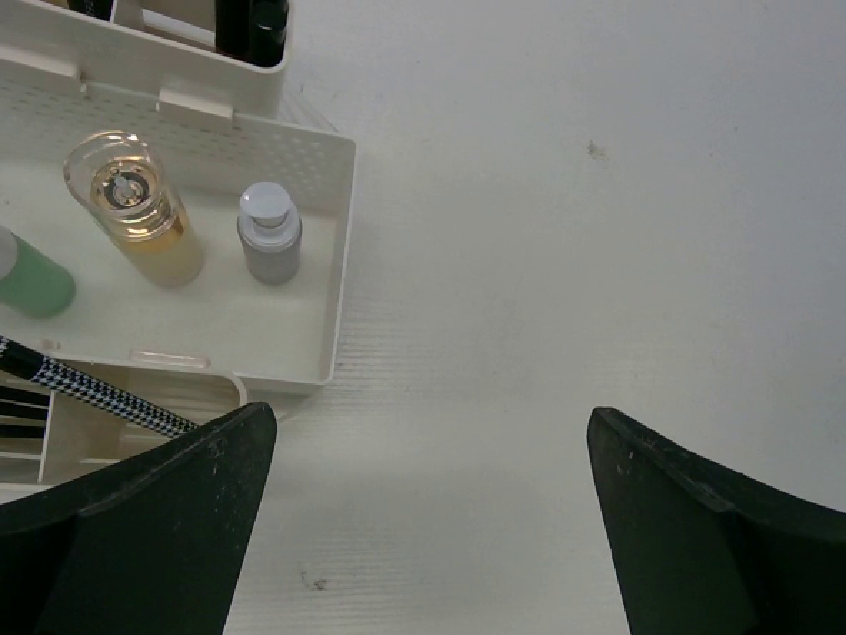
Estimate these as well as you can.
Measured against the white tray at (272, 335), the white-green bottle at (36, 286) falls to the left in the image.
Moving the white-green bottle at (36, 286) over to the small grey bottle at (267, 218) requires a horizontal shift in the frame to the right.
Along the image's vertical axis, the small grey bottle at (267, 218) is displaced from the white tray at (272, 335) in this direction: up.
